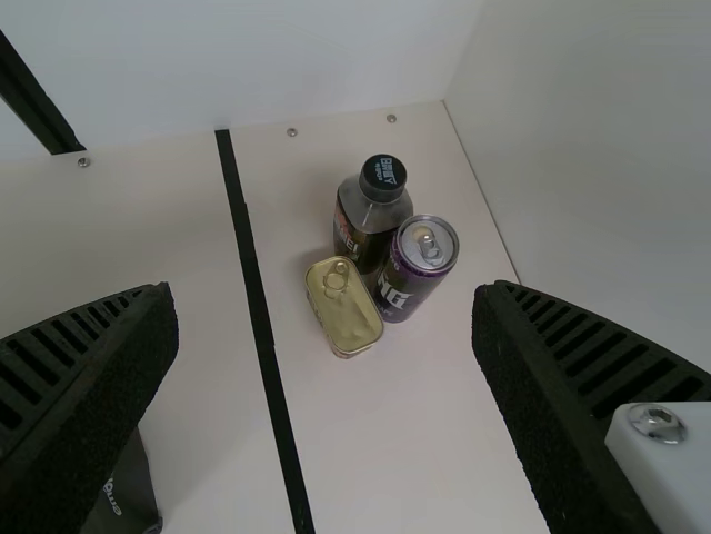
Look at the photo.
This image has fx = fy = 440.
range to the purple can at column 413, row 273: 36.7 centimetres
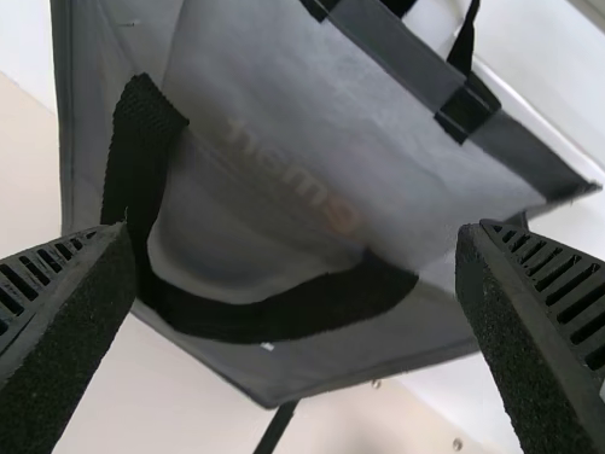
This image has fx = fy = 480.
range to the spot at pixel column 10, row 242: 51.1 centimetres
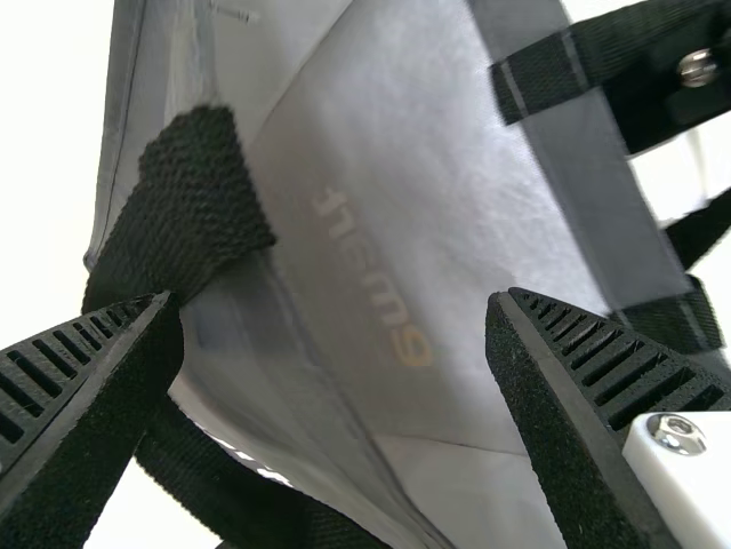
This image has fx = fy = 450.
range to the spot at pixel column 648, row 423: 6.4 centimetres
